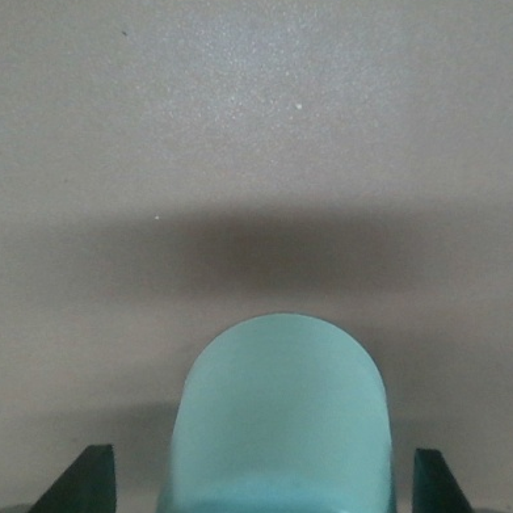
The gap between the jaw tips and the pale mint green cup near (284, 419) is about 5 cm.
